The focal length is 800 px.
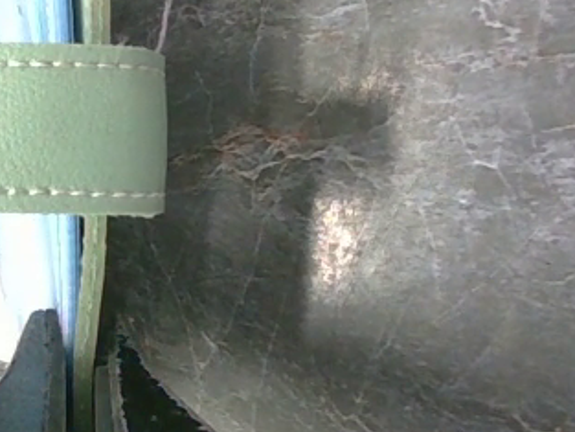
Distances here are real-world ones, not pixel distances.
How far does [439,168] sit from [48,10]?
0.07 meters

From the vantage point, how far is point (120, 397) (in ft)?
0.32

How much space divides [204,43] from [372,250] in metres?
0.05

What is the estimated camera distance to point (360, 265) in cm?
13.9

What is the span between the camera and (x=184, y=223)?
0.15 metres

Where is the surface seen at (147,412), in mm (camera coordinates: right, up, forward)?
(-17, -24, 94)

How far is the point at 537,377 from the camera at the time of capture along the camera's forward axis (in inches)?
5.06

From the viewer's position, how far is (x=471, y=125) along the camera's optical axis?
0.430 feet

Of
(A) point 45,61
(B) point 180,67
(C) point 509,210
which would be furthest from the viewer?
(B) point 180,67

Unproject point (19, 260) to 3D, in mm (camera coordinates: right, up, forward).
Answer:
(-53, -9, 150)

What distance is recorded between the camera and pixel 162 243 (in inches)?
6.12

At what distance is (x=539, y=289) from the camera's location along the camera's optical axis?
0.420 feet

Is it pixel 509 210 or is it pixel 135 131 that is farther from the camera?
pixel 509 210

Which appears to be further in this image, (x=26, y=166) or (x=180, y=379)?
(x=180, y=379)

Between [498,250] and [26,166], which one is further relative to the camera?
[498,250]

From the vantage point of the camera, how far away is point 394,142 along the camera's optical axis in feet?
0.45

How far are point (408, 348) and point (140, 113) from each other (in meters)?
0.06

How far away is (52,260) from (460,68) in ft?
0.23

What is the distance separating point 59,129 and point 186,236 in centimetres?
6.0

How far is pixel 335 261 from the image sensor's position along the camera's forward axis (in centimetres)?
14.1

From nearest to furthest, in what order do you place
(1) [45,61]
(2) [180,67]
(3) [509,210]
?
(1) [45,61]
(3) [509,210]
(2) [180,67]

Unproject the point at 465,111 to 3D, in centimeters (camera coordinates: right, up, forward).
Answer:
(2.6, 1.6, 13.1)

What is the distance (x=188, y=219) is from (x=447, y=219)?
4.7cm
